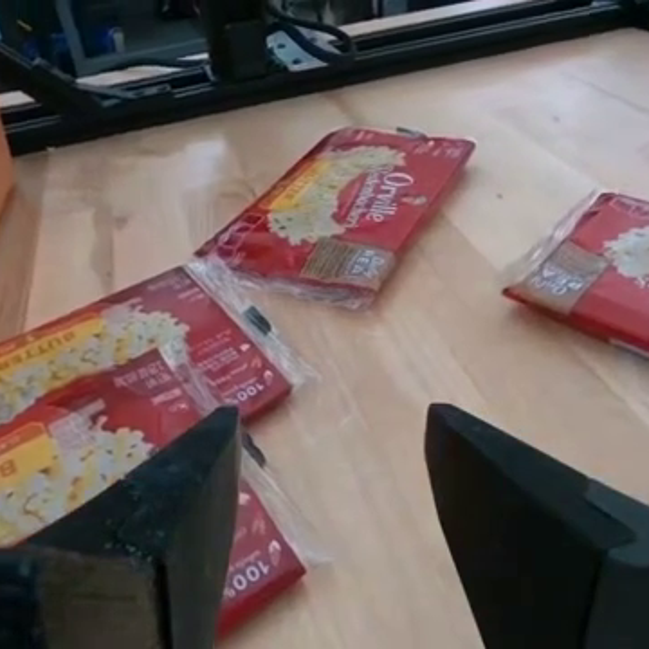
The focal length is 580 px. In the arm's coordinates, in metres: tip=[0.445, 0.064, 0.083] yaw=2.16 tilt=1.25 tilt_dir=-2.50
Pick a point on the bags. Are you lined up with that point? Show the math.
Bags: pixel (56, 390)
Where the gripper would land if lowered straight down: (365, 627)
Offset right in the picture ≈ -0.110 m
Offset up in the picture ≈ 0.091 m
Picture right, in the arm's axes = (cos(yaw), sin(yaw)) = (cos(2.16), sin(2.16)) = (-0.556, 0.831)
Picture up, in the arm's axes = (-sin(yaw), cos(yaw)) = (-0.831, -0.556)
Move = offset right · picture right + offset up · picture up = -0.110 · (-0.556, 0.831) + 0.091 · (-0.831, -0.556) = (-0.014, -0.142) m
Goal = tip + move = (0.445, 0.064) + (-0.014, -0.142) = (0.431, -0.078) m
Length of the move = √((-0.014)² + (-0.142)²) = 0.143 m
Lined up (within 0.02 m)? 0.143 ≥ 0.02, so no
